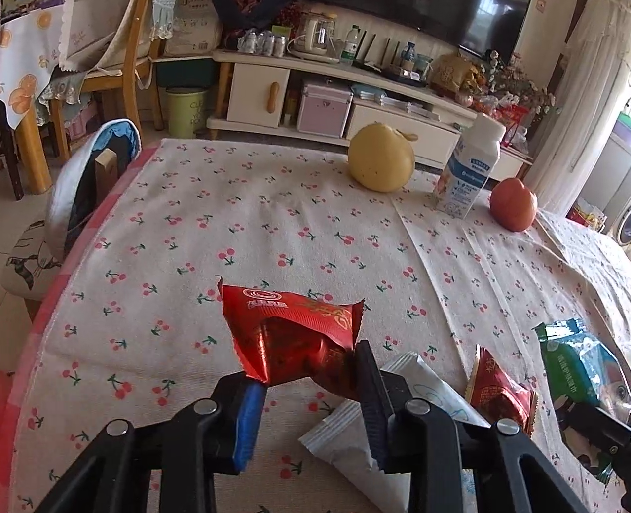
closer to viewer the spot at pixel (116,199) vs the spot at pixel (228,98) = spot at pixel (116,199)
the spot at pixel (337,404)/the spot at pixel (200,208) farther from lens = spot at pixel (200,208)
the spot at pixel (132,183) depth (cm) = 27.5
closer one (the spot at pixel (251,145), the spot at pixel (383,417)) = spot at pixel (383,417)
